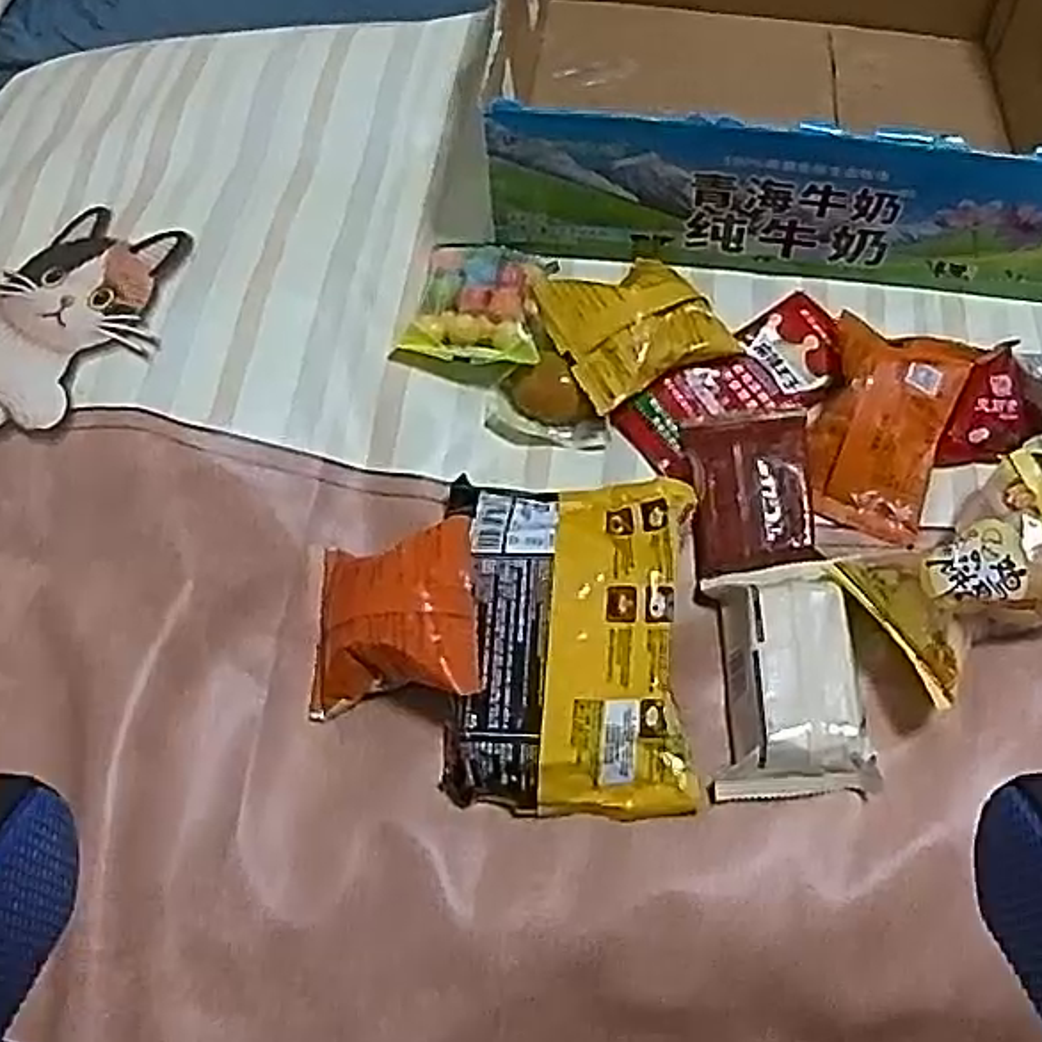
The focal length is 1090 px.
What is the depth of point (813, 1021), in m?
0.437
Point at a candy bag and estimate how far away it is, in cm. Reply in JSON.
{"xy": [393, 614], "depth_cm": 47.3}
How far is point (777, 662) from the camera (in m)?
0.473
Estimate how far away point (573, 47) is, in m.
0.703
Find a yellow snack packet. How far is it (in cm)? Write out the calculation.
Location: (621, 333)
Edges: (560, 353), (698, 290)
Size in pixels = sqrt((698 - 560)^2 + (353 - 290)^2) = 152 px
True size: about 8.0 cm
Distance from the camera = focal length * true size / size in pixels = 1090 * 8.0 / 152 = 57.4 cm
